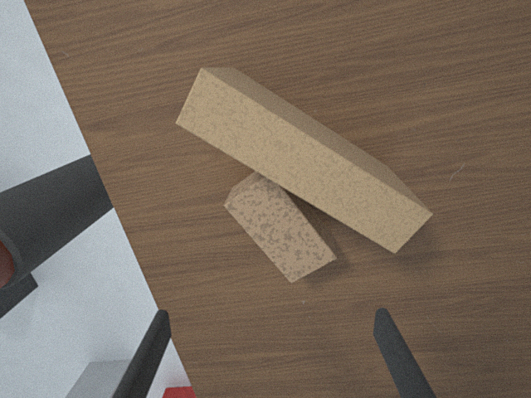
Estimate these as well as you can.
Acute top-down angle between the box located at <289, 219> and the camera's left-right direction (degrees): 52
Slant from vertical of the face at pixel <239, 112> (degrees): 90
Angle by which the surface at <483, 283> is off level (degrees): 0
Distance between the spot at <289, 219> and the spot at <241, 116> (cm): 10.2
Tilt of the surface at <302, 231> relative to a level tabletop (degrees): 0
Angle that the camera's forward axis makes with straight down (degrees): 24
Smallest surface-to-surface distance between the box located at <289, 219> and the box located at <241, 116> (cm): 1.3
